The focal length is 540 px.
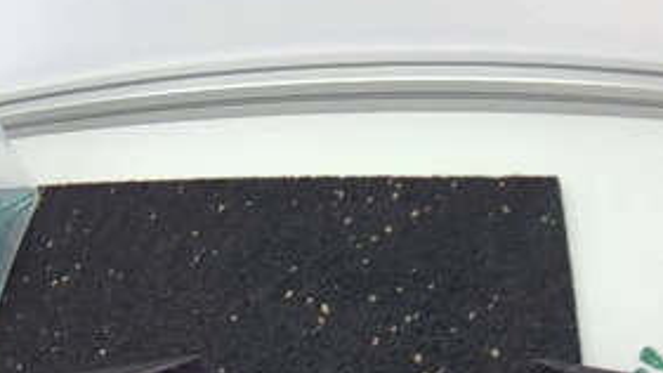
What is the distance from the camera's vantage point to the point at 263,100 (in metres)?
0.488

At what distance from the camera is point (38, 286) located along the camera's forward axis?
405 mm

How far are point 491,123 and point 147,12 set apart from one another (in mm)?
331

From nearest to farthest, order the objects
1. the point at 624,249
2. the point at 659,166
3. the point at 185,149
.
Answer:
the point at 624,249
the point at 659,166
the point at 185,149

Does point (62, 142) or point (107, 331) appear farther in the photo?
point (62, 142)

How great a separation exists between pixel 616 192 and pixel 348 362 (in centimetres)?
25.4

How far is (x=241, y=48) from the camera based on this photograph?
494 millimetres

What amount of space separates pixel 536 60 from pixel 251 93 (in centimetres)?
25.6

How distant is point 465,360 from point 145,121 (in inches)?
14.98

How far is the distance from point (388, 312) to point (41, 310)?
0.930 ft

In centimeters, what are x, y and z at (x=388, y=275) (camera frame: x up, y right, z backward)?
(-6.1, 3.9, -36.5)

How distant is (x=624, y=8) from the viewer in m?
0.397

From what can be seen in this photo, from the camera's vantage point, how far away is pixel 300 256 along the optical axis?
0.384m

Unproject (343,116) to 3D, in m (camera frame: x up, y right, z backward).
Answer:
(0.063, 0.010, -0.480)

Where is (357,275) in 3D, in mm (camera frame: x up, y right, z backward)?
(-61, 18, -368)

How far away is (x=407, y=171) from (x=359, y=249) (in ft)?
0.286

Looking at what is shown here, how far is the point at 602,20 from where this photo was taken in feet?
1.349

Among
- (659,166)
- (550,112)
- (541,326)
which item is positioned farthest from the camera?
(550,112)

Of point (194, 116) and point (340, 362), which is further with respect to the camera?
point (194, 116)

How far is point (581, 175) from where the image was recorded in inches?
15.96

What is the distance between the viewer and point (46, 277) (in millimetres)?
410

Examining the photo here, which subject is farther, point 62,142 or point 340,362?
point 62,142

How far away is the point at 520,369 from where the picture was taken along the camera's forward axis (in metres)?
0.309
